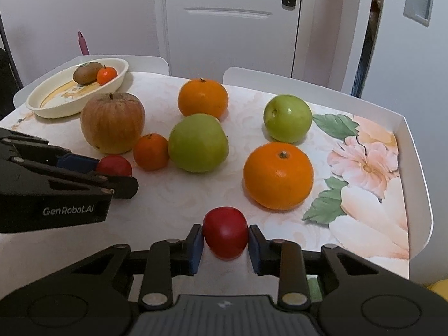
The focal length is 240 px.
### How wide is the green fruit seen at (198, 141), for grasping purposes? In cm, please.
About 5.3 cm.

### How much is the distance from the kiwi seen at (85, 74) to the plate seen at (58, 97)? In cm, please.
About 6.6 cm.

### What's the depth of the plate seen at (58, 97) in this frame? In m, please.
About 0.336 m.

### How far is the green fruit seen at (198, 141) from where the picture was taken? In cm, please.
About 19.1 cm.

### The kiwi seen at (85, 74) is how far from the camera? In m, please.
About 0.345 m.

